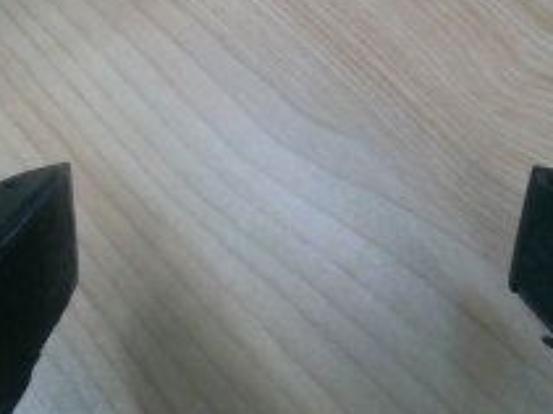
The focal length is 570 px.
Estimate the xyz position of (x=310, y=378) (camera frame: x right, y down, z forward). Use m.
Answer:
(0.006, 0.032, 0.109)

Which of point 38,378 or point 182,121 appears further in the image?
point 182,121

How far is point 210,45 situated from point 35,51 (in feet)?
0.158

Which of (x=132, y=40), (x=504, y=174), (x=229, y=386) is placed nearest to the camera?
(x=229, y=386)

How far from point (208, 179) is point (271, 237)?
0.020 m

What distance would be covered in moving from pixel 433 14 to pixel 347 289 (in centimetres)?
8.1

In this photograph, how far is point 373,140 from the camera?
134 mm

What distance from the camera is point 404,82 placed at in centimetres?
14.2

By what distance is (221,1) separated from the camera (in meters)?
0.156

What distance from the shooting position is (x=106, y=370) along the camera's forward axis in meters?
0.110

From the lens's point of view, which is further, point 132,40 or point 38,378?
point 132,40

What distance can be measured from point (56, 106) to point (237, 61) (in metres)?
0.048

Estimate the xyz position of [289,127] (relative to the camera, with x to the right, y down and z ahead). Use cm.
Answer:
(0.3, -1.9, 13.6)

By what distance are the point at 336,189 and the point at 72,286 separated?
6.2cm

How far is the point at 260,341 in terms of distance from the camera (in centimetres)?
11.2

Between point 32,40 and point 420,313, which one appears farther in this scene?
point 32,40

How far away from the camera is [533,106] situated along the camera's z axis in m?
0.138

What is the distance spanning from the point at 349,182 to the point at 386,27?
1.92 inches

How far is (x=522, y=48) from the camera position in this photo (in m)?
0.146

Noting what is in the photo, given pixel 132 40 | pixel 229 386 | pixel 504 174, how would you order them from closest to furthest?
pixel 229 386
pixel 504 174
pixel 132 40

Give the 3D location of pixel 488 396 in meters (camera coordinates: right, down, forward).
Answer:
(0.038, 0.034, 0.108)

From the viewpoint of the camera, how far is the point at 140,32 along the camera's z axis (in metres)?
0.151

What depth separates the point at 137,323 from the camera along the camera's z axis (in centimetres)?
11.4
